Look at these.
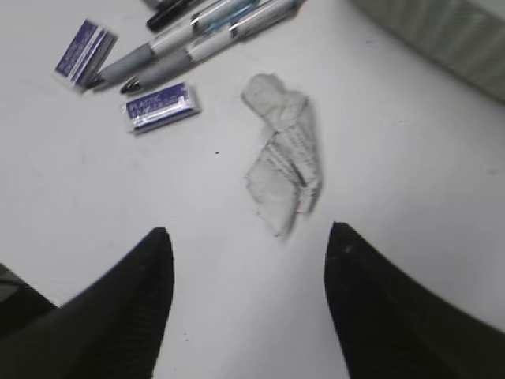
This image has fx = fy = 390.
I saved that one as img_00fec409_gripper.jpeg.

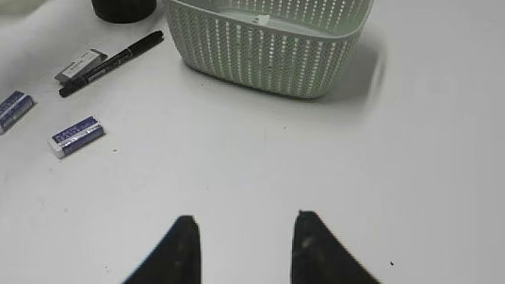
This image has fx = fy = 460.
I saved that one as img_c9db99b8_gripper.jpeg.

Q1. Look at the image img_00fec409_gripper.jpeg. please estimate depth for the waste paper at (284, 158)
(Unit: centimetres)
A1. 24

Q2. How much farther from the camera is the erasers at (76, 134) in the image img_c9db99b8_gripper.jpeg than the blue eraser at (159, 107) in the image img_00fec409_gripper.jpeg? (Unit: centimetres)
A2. 18

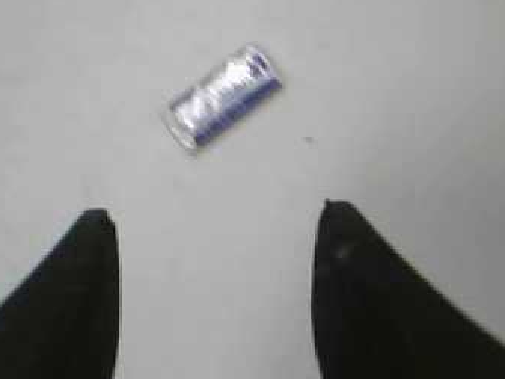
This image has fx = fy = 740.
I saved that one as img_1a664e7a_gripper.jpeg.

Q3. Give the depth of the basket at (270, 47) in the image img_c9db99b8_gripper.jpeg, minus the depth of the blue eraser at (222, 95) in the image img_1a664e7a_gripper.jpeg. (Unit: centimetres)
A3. 12

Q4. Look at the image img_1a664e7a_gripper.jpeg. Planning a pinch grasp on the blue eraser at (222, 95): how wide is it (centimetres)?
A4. 2

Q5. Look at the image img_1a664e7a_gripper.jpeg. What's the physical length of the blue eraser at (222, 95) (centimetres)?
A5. 5

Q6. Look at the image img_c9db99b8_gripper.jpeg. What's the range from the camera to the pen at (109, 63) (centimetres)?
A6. 50

